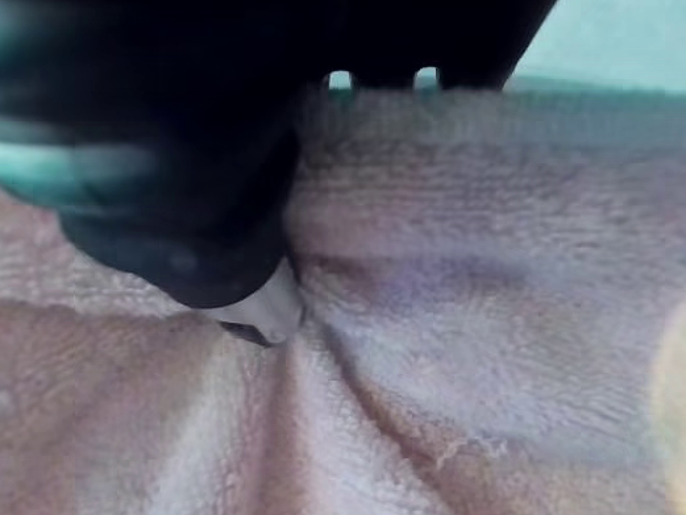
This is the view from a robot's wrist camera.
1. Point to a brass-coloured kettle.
I don't see any brass-coloured kettle in this image.
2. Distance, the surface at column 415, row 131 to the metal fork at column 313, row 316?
I can't answer that: there isn't a metal fork in the photo.
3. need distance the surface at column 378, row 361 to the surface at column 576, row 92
7.0 cm
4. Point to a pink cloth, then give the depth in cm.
column 433, row 389, 9.5 cm
